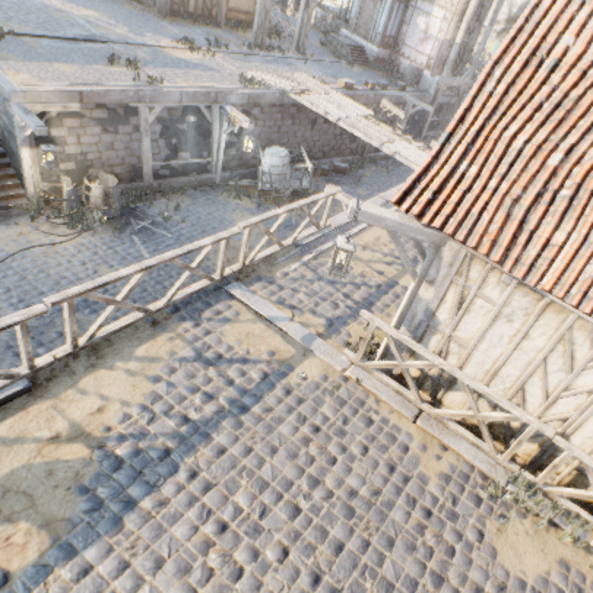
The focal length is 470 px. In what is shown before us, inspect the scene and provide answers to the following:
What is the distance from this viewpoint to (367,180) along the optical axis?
23.5 m

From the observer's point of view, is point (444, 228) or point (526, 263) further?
point (444, 228)

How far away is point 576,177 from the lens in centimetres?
615

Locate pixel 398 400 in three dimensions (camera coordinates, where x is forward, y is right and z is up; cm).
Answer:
(772, 176, -180)

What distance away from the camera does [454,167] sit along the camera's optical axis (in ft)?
21.8

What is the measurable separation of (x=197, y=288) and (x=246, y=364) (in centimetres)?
179

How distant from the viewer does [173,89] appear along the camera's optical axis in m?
16.3

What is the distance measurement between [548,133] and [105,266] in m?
11.7

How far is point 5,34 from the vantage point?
16352 millimetres

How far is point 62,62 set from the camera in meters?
16.0

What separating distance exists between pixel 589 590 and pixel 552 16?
8.28 metres

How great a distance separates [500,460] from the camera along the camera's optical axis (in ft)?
23.0

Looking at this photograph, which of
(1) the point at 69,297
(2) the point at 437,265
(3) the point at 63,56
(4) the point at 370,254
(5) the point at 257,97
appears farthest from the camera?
(5) the point at 257,97

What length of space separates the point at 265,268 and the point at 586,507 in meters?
7.25

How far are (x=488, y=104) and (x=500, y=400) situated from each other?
438cm

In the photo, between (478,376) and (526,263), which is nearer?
(526,263)

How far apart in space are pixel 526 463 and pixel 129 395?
6.24 meters

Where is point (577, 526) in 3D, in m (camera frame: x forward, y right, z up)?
(6.29, 4.18, -3.43)

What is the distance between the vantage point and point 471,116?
6.81 m

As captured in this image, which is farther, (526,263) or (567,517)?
(567,517)

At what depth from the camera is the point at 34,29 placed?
1749 cm

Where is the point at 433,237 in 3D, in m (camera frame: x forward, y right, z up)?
(6.57, 1.98, 0.82)

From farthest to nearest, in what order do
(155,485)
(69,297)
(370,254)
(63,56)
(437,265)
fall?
(63,56) → (370,254) → (437,265) → (69,297) → (155,485)
